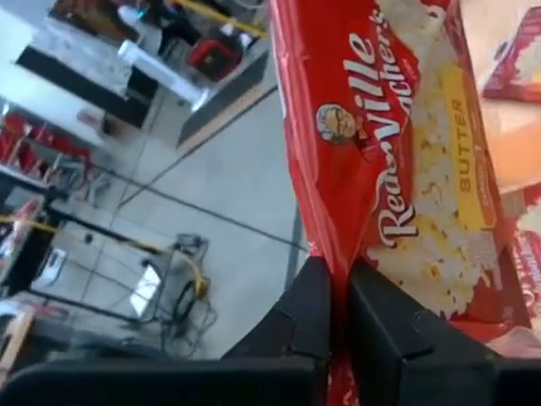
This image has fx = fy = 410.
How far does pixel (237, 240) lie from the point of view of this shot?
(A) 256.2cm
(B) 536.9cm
A
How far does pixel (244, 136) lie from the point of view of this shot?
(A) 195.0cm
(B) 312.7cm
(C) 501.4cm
B
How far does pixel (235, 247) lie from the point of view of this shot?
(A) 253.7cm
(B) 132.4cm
A
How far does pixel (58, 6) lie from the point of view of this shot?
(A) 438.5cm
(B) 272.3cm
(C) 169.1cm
A
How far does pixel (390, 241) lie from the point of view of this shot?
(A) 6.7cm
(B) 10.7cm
B
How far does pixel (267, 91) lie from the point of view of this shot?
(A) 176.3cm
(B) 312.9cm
B
